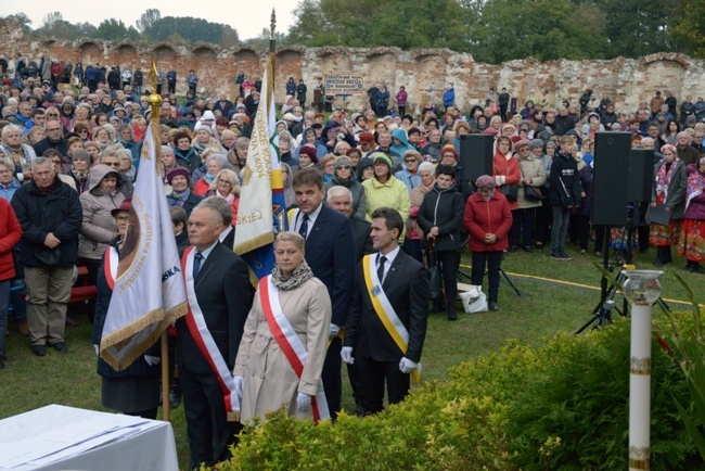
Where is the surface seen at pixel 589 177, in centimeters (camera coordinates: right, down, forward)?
(388, -95, 1583)

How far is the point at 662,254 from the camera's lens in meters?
15.4

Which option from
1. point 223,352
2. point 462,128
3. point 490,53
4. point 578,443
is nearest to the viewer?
point 578,443

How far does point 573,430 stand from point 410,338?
10.7ft

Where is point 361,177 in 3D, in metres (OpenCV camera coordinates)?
(0.12, -0.76, 12.65)

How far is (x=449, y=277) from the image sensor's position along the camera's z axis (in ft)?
38.2

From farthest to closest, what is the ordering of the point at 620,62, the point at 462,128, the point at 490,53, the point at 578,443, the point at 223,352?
1. the point at 490,53
2. the point at 620,62
3. the point at 462,128
4. the point at 223,352
5. the point at 578,443

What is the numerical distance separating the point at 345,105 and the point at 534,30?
17.9 metres

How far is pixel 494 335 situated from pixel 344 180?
2439mm

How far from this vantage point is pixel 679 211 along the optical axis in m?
15.0

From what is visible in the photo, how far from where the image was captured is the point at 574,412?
12.7 ft

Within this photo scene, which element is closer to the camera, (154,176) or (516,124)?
(154,176)

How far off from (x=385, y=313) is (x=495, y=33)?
1834 inches

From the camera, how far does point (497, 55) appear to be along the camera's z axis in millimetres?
51562

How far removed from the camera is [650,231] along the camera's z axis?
1552cm

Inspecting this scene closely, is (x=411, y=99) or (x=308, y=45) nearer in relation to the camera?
(x=411, y=99)

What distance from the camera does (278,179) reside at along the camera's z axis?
776 centimetres

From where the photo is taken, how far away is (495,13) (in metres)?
55.3

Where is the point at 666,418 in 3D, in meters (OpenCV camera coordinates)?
(1.25, 0.72, 3.83)

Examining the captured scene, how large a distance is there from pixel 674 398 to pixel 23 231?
297 inches

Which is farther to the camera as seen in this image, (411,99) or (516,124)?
(411,99)

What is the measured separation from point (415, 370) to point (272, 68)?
2.68m

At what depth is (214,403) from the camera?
6727mm
